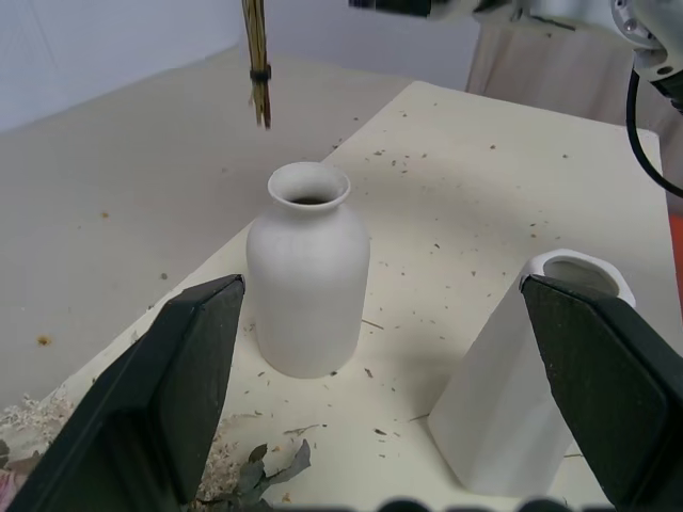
which is nearer, point column 386, row 325 or point column 641, row 328
Answer:
point column 641, row 328
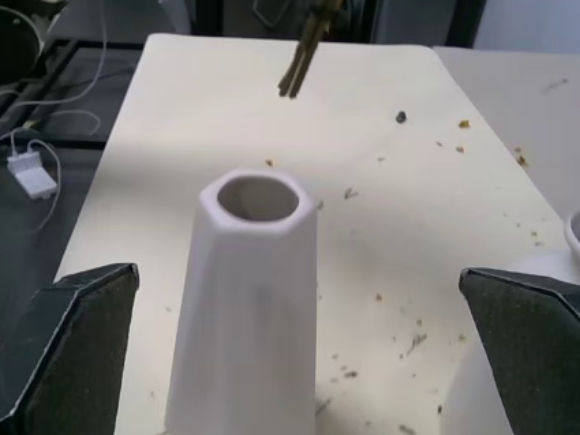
which is nearer, point column 423, row 368 or point column 138, row 152
Answer:
point column 423, row 368
